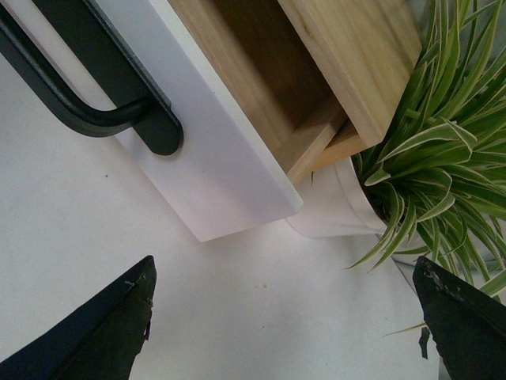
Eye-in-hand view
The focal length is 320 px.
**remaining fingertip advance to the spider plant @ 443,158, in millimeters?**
Looks like 177 millimeters.

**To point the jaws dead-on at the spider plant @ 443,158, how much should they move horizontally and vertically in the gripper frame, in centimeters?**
The alignment correction needed for the spider plant @ 443,158 in the end effector's frame is 15.9 centimeters right and 4.1 centimeters down.

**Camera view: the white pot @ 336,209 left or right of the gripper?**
I'm going with right.

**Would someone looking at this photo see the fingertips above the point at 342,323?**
Yes.

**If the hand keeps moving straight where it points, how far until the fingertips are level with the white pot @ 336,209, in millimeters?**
The white pot @ 336,209 is 232 millimeters ahead.

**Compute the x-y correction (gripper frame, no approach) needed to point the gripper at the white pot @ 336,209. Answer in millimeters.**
To center the white pot @ 336,209 on the tool axis, the gripper moves 87 millimeters right and 129 millimeters down.

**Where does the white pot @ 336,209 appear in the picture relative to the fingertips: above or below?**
The white pot @ 336,209 appears above the fingertips in the picture.

